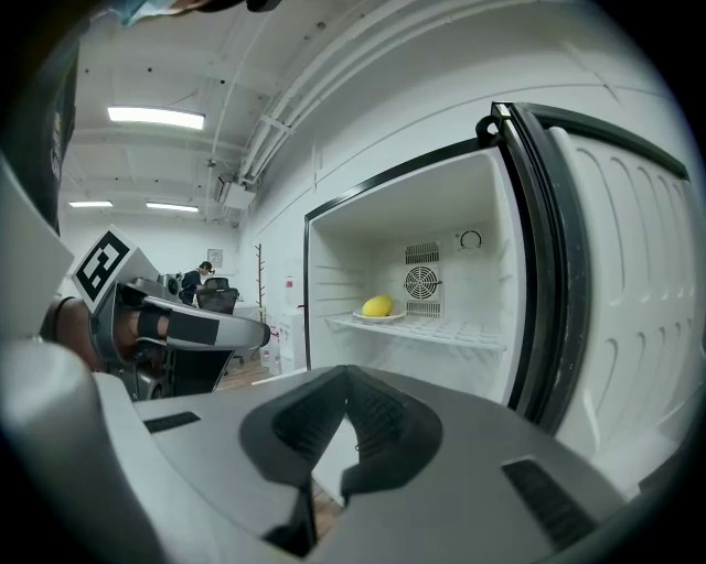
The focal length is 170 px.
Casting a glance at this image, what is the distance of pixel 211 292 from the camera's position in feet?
5.068

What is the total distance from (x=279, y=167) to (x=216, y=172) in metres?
1.206

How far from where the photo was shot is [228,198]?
8.733 feet

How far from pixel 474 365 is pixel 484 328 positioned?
0.109 meters

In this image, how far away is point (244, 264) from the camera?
3.608 metres

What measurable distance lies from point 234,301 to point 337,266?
186.6 cm

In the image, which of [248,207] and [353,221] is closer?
[353,221]

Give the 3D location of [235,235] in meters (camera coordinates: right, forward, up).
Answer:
(-3.098, 4.023, 1.355)

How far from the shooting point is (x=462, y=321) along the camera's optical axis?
0.328 meters

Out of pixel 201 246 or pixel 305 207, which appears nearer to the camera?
pixel 305 207

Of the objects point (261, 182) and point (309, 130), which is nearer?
point (309, 130)

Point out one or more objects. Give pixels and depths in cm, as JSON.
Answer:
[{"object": "white plate", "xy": [380, 316], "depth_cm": 33.9}, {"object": "round fan grille", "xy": [421, 283], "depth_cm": 39.7}]

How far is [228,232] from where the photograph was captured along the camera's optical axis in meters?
3.894

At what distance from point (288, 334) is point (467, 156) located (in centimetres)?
150.0

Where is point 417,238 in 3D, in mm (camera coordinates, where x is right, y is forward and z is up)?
(182, 405, 118)

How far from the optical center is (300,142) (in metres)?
1.803

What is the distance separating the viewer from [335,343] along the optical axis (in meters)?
0.429

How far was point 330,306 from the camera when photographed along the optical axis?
0.419m
